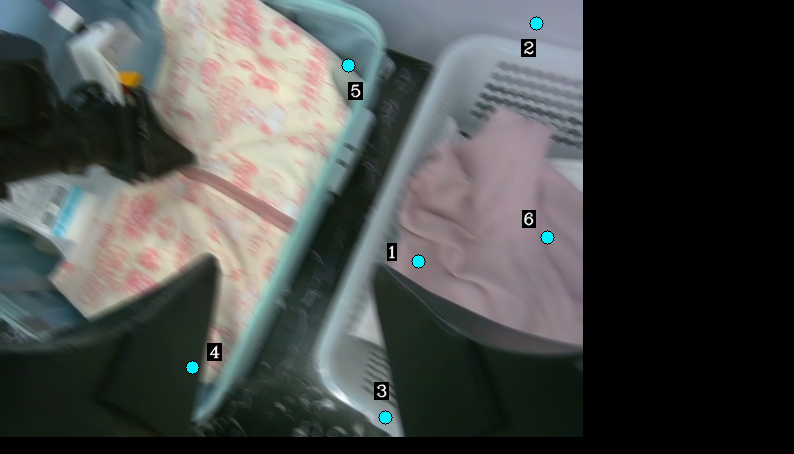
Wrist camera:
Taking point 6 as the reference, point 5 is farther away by 60 mm.
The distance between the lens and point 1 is 329 mm.
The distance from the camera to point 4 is 116 mm.
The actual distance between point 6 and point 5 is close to 259 mm.
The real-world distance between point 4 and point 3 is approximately 212 mm.
